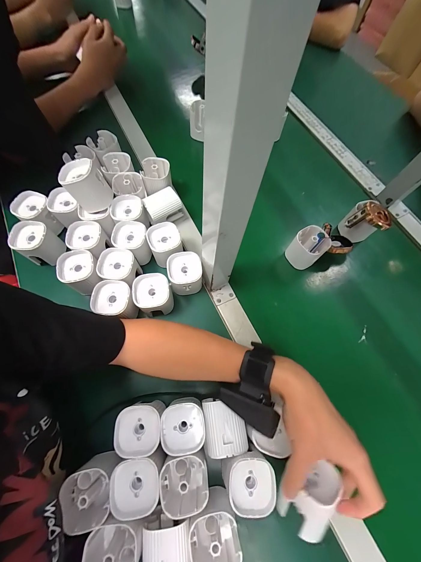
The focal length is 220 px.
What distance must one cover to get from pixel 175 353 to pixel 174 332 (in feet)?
0.089

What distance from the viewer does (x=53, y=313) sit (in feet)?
0.817

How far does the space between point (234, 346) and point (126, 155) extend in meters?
0.421

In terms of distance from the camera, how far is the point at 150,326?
31.0 cm

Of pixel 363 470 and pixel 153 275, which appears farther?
pixel 153 275

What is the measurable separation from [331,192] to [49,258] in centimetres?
60.3

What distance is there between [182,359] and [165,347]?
2.7 centimetres

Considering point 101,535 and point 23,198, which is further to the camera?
point 23,198

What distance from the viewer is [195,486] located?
11.62 inches

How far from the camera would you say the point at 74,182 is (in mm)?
344

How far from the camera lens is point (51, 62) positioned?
62.2 centimetres

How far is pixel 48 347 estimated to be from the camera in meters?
0.233

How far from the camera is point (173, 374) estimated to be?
29.9cm

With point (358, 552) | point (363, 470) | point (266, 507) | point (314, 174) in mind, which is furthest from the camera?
point (314, 174)

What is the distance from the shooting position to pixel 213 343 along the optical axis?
285 mm

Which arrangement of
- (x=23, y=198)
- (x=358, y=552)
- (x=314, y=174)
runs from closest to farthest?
1. (x=358, y=552)
2. (x=23, y=198)
3. (x=314, y=174)

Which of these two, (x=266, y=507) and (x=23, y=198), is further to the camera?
(x=23, y=198)

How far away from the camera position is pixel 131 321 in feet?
1.047

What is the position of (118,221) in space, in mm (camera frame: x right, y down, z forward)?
(-159, -103, 386)

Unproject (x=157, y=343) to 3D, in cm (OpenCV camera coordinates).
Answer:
(-6.9, 8.1, 29.3)

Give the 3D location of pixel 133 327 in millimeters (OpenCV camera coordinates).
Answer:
(-105, 64, 308)

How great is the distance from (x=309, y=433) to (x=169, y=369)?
0.172 m

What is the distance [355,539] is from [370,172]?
2.214ft
